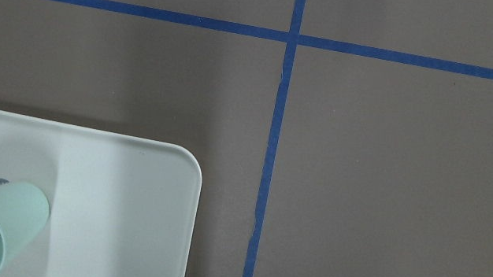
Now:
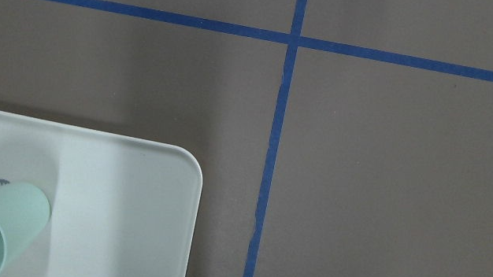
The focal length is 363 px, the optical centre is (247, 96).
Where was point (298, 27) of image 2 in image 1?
[297, 25]
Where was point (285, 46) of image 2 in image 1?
[284, 44]
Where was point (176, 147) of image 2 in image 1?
[176, 146]
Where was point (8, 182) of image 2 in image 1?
[7, 181]
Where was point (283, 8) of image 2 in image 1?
[282, 6]
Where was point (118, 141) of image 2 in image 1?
[117, 140]
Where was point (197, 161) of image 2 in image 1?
[196, 160]
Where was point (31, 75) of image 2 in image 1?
[30, 75]
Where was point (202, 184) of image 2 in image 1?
[201, 183]
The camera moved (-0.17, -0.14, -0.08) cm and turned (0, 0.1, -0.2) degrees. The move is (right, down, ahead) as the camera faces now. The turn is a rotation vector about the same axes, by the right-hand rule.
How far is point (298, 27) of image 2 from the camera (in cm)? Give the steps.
Same point in image 1: (297, 25)
Lens distortion: small
Without the rotation = (297, 25) rotated by (0, -0.1, 0.2) degrees = (297, 25)
Disparity in y = 25 − 27 = -2 px, too small to triangulate
Estimated depth ≈ 35.9 cm
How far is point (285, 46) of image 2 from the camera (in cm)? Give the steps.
Same point in image 1: (284, 44)
Lens distortion: small
Without the rotation = (284, 44) rotated by (0, -0.1, 0.2) degrees = (284, 44)
Disparity in y = 44 − 46 = -2 px, too small to triangulate
Estimated depth ≈ 36.1 cm
